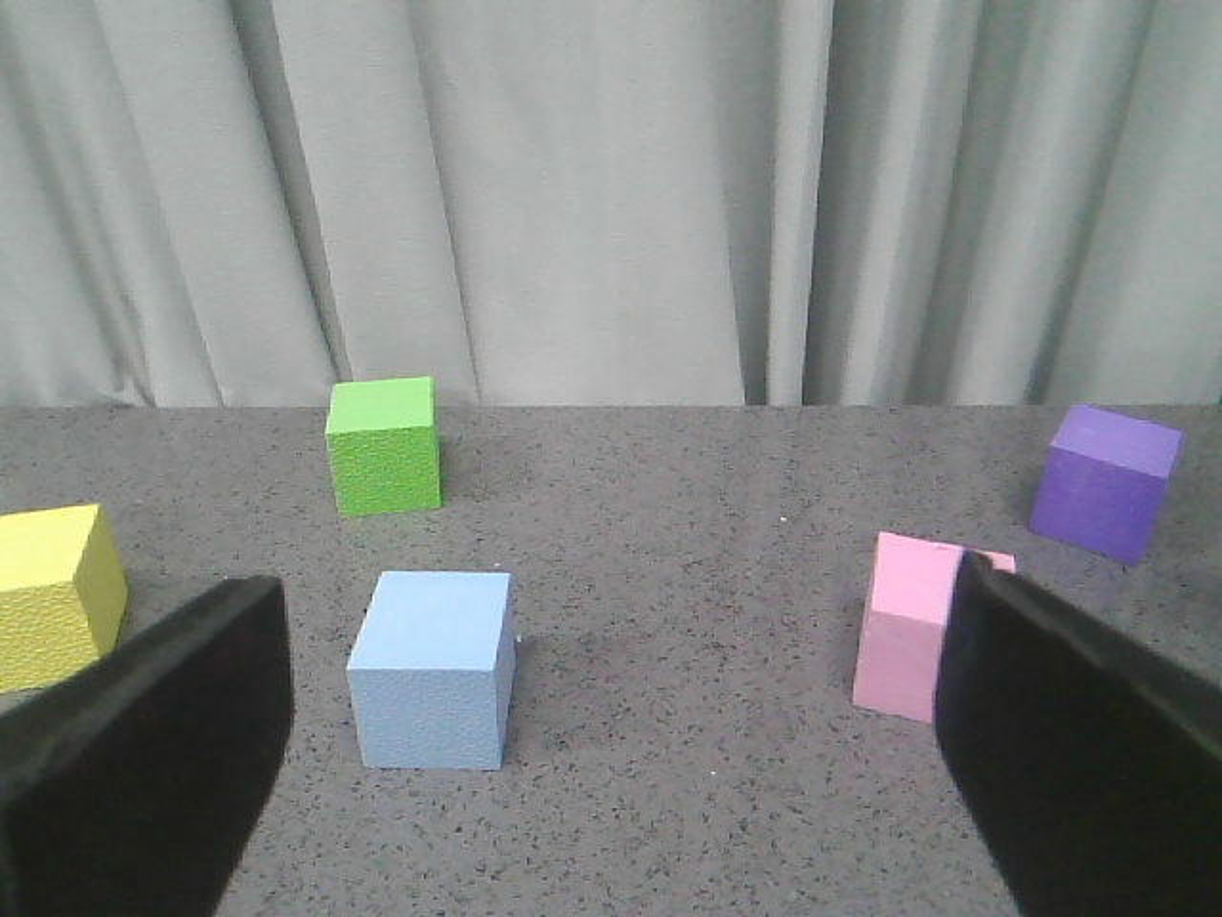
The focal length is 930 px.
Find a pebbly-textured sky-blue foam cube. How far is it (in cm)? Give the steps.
Pixel: (438, 667)
Edge pixels: (431, 572), (431, 768)
Size in pixels = 768 - 572 = 196 px
Actual size ≈ 8.4 cm
Depth = focal length × actual size / size in pixels = 930 × 8.4 / 196 = 39.9 cm
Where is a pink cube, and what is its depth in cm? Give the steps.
Pixel: (919, 625)
Edge pixels: (888, 711), (921, 540)
Size in pixels = √((921 - 888)² + (711 - 540)²) = 174 px
Actual size ≈ 8.1 cm
Depth = focal length × actual size / size in pixels = 930 × 8.1 / 174 = 43.3 cm
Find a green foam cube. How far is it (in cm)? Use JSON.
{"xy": [382, 444], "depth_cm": 54.6}
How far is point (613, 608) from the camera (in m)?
0.50
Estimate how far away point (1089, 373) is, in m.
0.71
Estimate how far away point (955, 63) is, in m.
0.61
